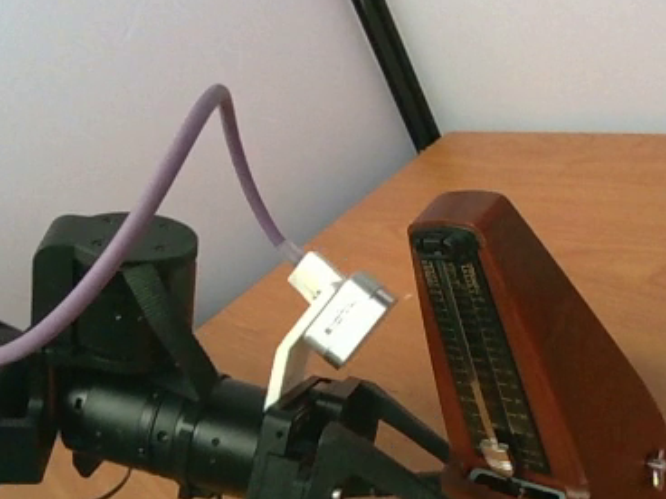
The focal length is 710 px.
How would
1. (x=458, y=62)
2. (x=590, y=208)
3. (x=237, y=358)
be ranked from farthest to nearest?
(x=458, y=62) → (x=237, y=358) → (x=590, y=208)

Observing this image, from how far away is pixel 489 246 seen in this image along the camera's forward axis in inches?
10.25

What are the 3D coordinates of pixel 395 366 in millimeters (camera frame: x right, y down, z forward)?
(50, 93, 557)

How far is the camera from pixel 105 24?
0.761 m

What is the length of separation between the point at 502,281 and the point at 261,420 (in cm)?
13.5

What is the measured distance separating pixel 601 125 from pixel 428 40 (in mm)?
249

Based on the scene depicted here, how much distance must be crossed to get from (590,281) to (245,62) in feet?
1.625

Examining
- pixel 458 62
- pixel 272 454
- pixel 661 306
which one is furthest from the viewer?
pixel 458 62

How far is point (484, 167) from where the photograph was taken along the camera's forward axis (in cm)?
79.1

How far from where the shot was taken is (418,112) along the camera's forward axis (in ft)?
3.154

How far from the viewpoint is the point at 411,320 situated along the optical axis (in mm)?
600

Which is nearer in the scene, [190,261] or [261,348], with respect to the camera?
[190,261]

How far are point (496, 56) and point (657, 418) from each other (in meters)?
0.559

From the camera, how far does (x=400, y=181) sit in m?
0.861

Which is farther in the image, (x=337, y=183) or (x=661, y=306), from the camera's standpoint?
(x=337, y=183)

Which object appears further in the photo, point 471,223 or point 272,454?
point 272,454

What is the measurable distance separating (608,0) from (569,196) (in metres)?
0.181

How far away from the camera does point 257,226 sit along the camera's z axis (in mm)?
884

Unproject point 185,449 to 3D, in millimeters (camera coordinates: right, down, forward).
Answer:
(-69, 93, 329)

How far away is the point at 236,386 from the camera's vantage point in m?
0.347

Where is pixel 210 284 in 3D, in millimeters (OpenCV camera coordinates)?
(-146, 43, 861)

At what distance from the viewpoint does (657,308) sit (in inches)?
18.75

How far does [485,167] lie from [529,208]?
0.434 feet
